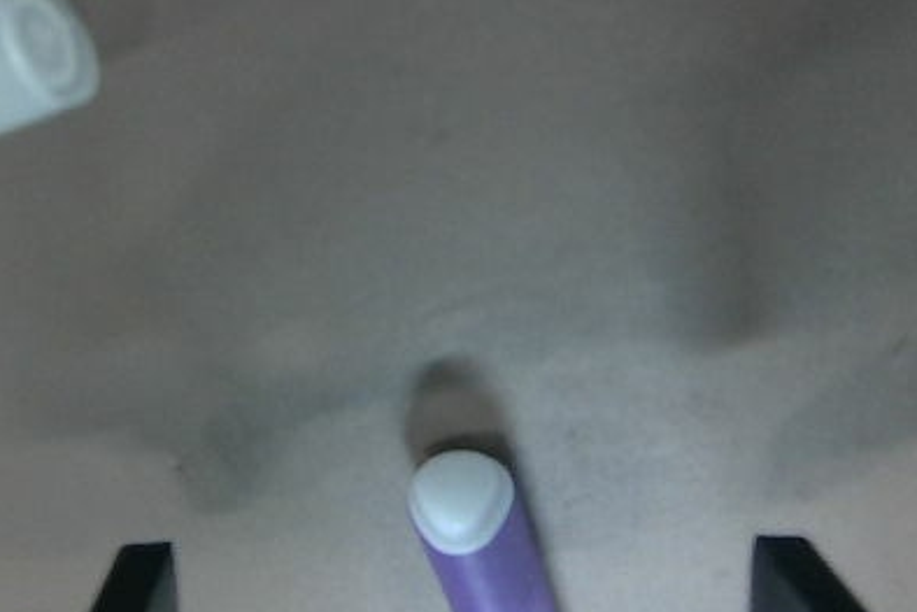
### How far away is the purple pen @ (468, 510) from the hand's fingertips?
0.017 m.

